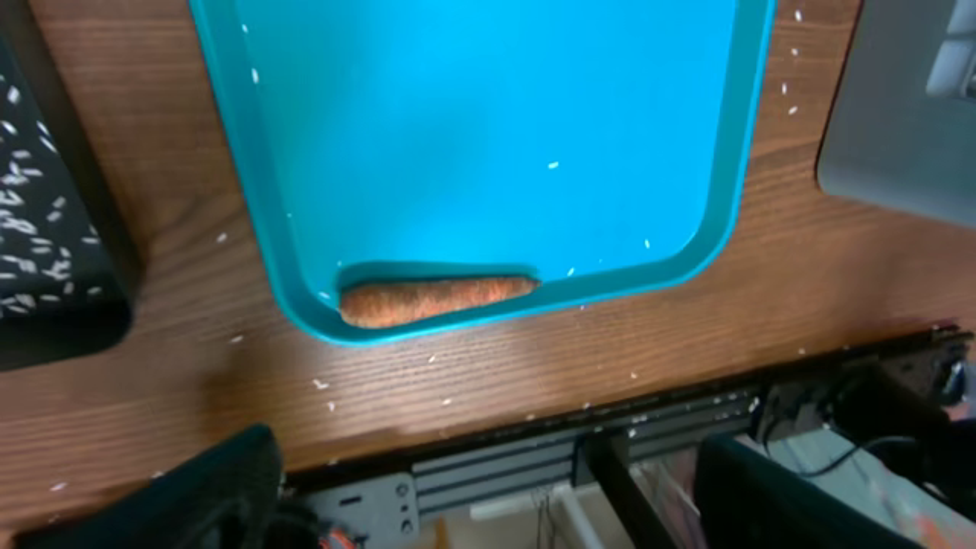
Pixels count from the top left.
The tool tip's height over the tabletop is 21.4 centimetres.
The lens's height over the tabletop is 28.2 centimetres.
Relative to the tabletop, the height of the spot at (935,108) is 6.3 centimetres.
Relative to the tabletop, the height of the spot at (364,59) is 0.0 centimetres.
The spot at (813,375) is 2.6 centimetres above the tabletop.
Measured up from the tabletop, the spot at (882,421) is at 8.4 centimetres.
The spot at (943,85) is 6.2 centimetres above the tabletop.
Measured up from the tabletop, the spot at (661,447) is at 1.7 centimetres.
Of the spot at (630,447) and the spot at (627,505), the spot at (627,505) is higher.
